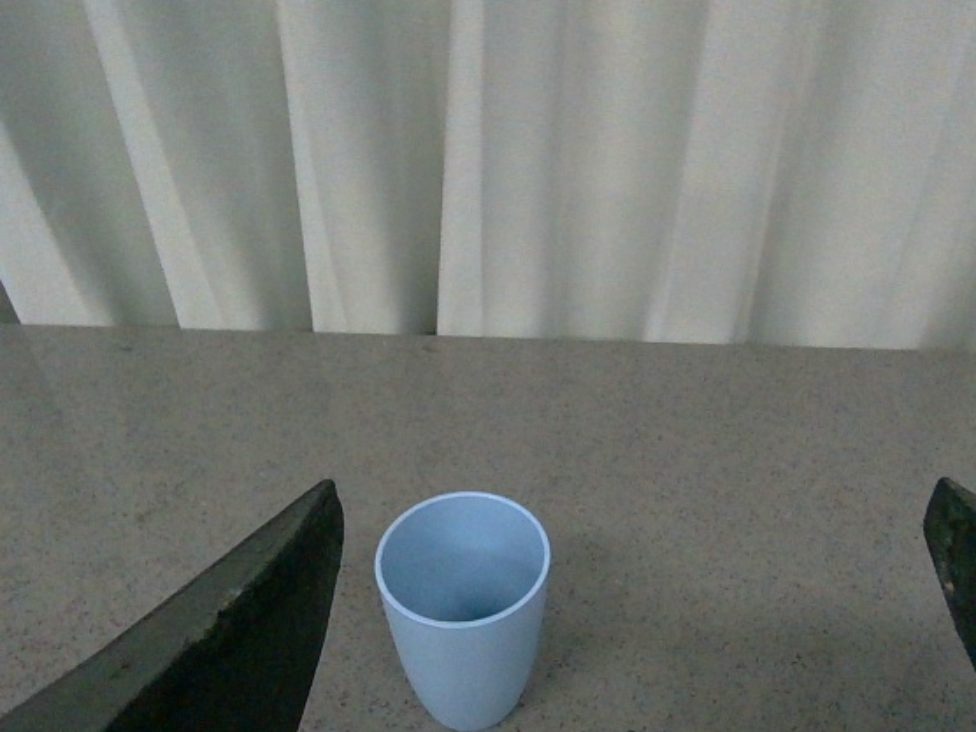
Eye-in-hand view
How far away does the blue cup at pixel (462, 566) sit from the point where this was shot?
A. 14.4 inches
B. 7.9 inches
A.

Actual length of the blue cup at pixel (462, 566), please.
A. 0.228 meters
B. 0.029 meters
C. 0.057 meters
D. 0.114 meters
D.

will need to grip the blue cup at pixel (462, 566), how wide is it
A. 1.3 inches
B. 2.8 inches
B.

